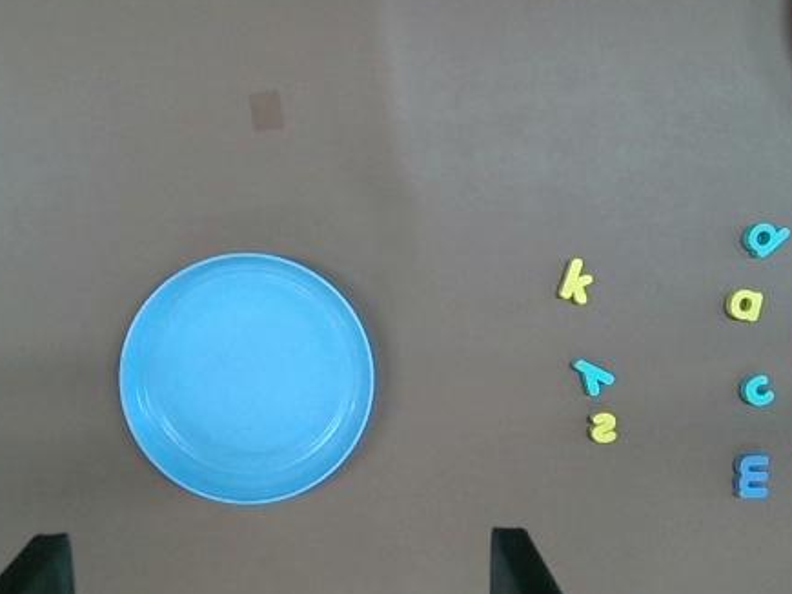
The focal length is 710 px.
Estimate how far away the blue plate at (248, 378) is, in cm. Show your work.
Physical size: about 19.8 cm
Edges: (119, 378), (374, 378)
Size in pixels = 374 - 119 = 255 px
Distance from the camera = focal length * physical size / size in pixels = 710 * 19.8 / 255 = 55.1 cm
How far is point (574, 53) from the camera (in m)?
0.559
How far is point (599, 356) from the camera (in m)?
0.576
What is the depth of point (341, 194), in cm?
56.4
